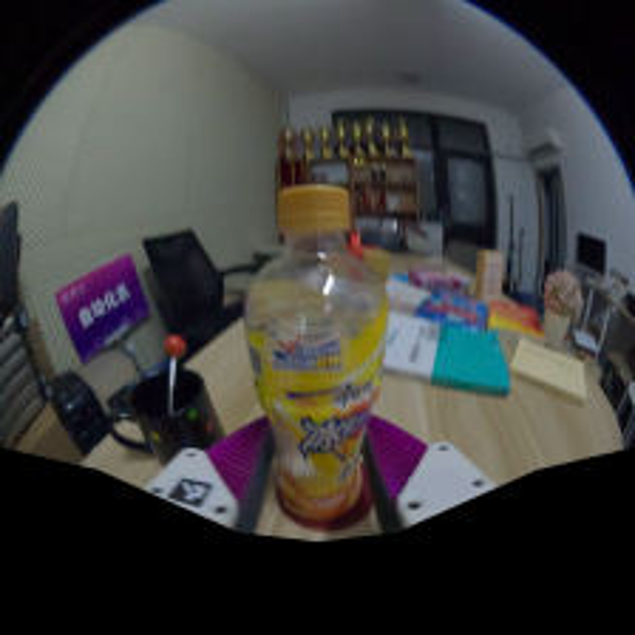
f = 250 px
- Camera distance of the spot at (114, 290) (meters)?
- 1.027 m.
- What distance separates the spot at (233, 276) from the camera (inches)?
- 93.3 in.
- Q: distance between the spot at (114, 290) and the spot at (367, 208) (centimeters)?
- 275.7 cm.
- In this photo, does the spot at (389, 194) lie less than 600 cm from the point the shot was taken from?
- Yes.
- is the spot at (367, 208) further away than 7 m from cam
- No.
